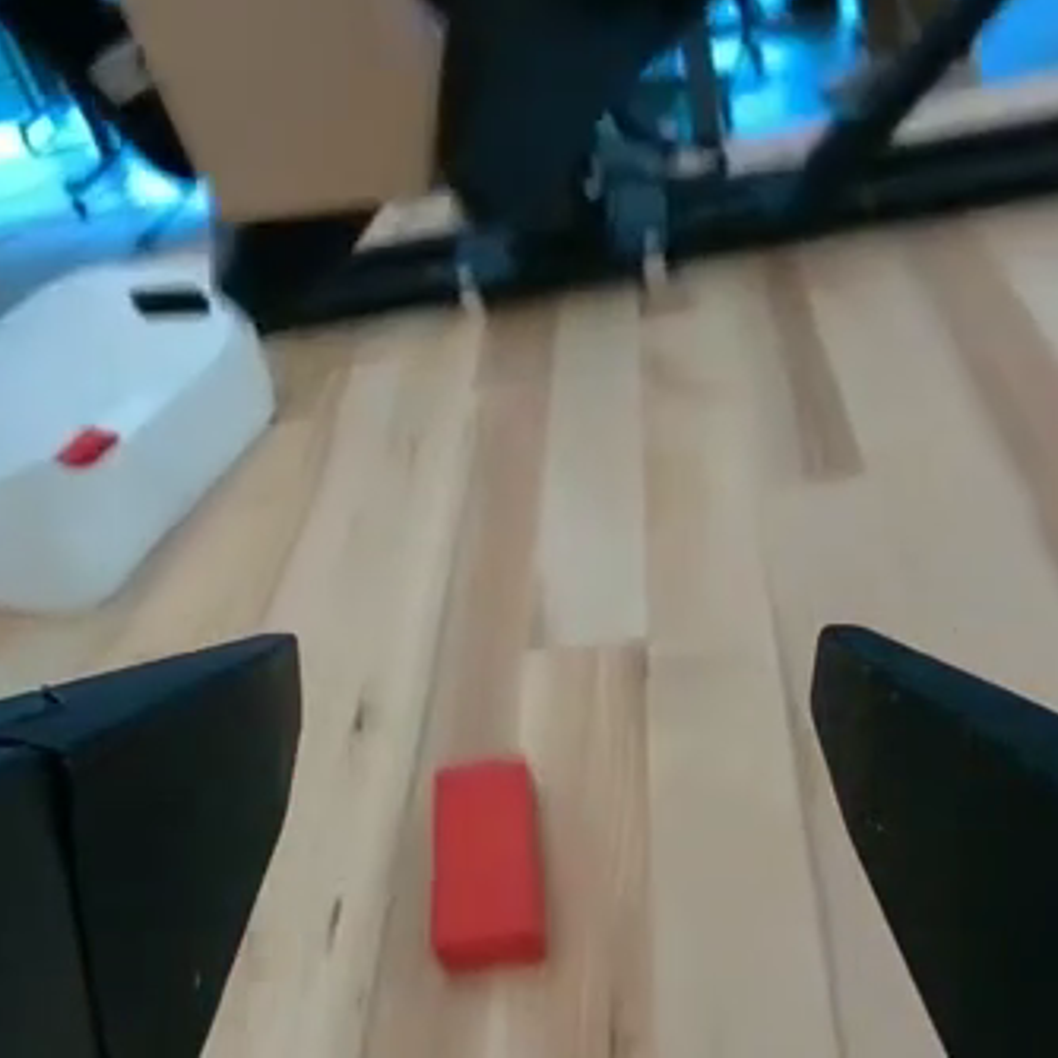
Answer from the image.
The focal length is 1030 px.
So how long's the red block? I need it in cm.

6.2 cm.

Give me the width of the red block, please. I need it in cm.

3.2 cm.

